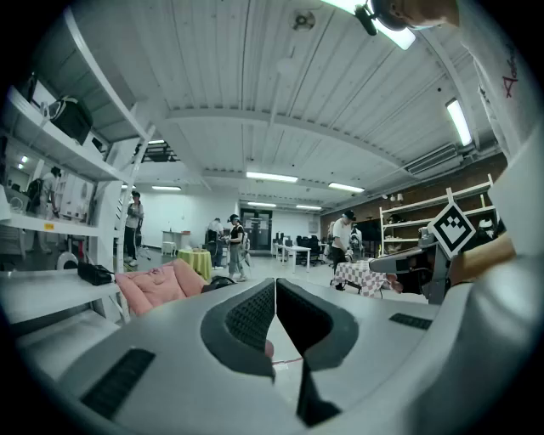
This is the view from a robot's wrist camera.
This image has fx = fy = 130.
Depth check: which is nearer the camera, the point at [267, 185] or the point at [343, 234]?
The point at [343, 234]
How far away does the point at [200, 273] sit from the point where this was shot?
6.7 feet
Find the distance between the point at [343, 234] and the point at [248, 170].
9.4 feet
